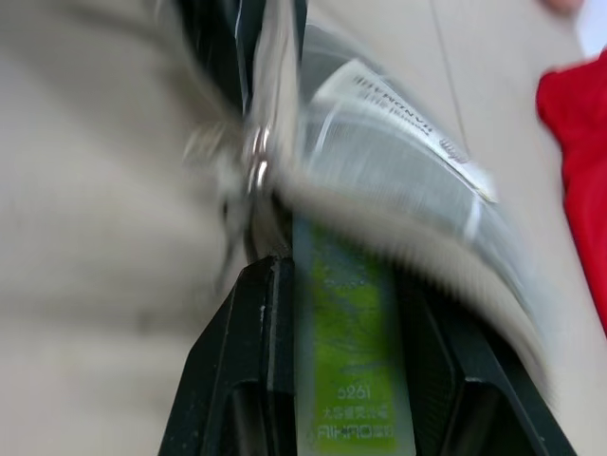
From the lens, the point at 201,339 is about 7 centimeters away.
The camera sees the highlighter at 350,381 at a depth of 8 centimeters.
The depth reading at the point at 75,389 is 12 centimeters.
